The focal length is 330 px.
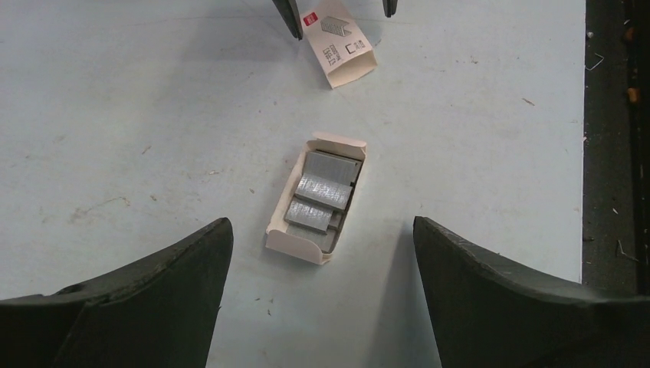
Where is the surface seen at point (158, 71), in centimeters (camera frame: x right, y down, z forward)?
(-12.4, -8.4, 24.2)

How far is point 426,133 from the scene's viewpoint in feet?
0.579

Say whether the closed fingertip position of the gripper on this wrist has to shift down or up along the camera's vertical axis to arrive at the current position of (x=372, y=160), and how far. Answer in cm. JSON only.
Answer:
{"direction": "up", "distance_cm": 3.1}

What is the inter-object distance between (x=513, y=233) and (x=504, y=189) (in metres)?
0.021

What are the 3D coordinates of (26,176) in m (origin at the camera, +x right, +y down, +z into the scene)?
(-0.207, -0.006, 0.224)

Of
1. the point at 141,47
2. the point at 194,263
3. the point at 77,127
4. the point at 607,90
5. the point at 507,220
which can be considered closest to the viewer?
the point at 194,263

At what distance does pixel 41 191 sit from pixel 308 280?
0.194 m

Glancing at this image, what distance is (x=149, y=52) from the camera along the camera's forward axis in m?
0.253

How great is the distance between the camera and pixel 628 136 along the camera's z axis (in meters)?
0.170

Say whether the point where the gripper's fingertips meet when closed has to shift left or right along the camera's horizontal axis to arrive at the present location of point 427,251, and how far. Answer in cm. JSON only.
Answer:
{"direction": "right", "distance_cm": 4.2}

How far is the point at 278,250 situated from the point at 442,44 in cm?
15.6

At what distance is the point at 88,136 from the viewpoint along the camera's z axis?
229 millimetres

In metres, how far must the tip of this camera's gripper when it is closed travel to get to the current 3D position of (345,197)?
0.020

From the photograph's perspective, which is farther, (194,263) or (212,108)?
(212,108)

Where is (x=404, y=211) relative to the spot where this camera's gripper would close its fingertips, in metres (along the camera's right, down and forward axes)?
(0.040, -0.005, 0.012)

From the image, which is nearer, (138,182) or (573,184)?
(573,184)

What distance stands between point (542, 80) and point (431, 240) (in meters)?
0.120

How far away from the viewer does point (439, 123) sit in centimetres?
17.7

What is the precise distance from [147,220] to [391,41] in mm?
183

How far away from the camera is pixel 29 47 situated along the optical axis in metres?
0.290

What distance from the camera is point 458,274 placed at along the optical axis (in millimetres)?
100

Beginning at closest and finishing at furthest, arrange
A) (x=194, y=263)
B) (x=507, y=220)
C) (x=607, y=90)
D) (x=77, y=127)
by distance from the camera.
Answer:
(x=194, y=263), (x=507, y=220), (x=607, y=90), (x=77, y=127)

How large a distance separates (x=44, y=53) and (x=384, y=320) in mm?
349

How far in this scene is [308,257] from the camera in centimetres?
14.7

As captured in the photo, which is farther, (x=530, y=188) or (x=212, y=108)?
(x=212, y=108)

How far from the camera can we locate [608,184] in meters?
0.161

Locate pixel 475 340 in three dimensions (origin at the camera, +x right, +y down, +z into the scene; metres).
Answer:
(0.041, 0.042, 0.089)
